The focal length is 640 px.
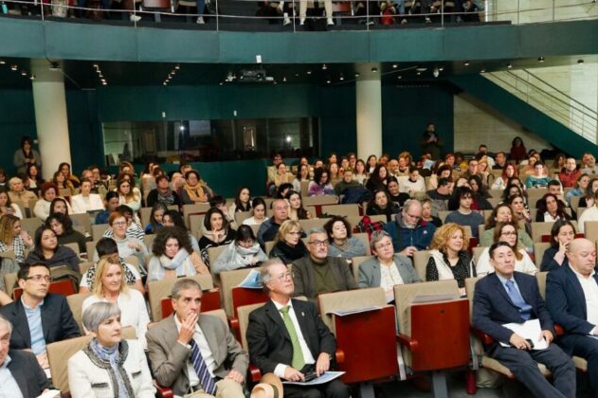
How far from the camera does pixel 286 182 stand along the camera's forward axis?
1110 centimetres

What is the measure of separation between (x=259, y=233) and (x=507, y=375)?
345 centimetres

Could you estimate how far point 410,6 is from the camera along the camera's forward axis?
41.8 feet

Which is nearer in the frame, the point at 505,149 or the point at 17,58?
the point at 17,58

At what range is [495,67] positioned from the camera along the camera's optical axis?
13.5 m

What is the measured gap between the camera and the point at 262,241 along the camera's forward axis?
22.6 ft

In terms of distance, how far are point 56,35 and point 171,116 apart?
641 cm

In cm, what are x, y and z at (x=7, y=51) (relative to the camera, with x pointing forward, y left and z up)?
(963, 421, 213)

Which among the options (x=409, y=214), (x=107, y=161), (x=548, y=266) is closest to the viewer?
(x=548, y=266)

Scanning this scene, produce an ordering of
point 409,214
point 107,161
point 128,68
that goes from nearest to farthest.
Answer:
point 409,214 → point 128,68 → point 107,161

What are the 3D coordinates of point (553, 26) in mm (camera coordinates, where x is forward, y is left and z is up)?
(11225, -4496, 3045)

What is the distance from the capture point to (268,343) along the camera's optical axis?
403cm

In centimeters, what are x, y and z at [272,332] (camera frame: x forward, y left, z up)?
(405, 17, -84)

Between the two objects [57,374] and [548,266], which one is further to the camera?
[548,266]

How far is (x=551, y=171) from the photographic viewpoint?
41.8ft

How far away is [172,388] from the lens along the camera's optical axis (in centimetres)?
375

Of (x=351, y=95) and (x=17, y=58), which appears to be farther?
(x=351, y=95)

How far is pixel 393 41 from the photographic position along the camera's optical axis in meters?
11.6

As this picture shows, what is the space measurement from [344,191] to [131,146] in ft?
26.7

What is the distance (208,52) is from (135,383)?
832 centimetres

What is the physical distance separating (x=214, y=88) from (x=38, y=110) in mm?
4638

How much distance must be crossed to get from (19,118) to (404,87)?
1006 cm
